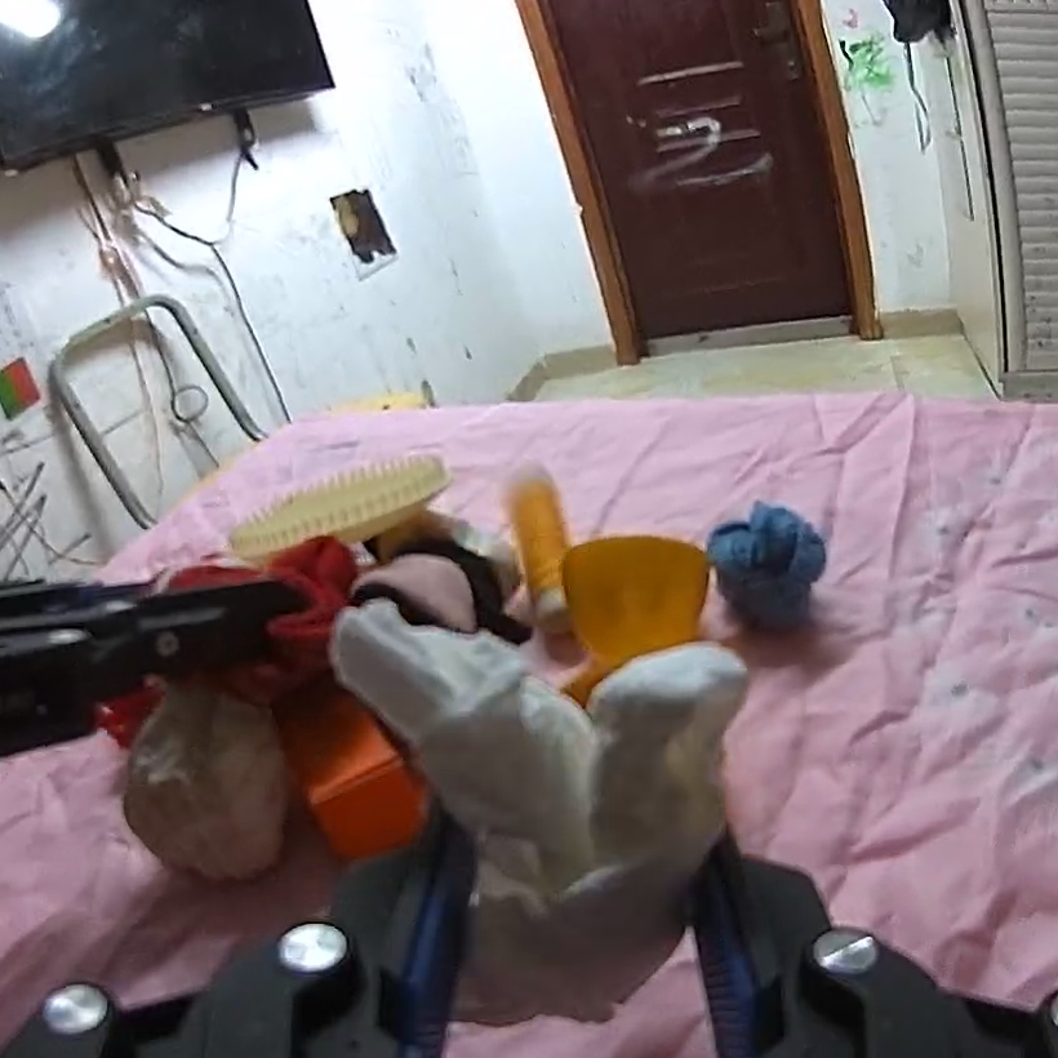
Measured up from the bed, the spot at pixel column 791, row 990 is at 60 mm.
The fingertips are 37 mm off the bed.
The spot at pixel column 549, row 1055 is 0 mm above the bed.
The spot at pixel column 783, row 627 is 0 mm above the bed.
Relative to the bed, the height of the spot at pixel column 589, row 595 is 21 mm.
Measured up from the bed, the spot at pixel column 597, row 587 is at 22 mm.
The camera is 140 mm above the bed.
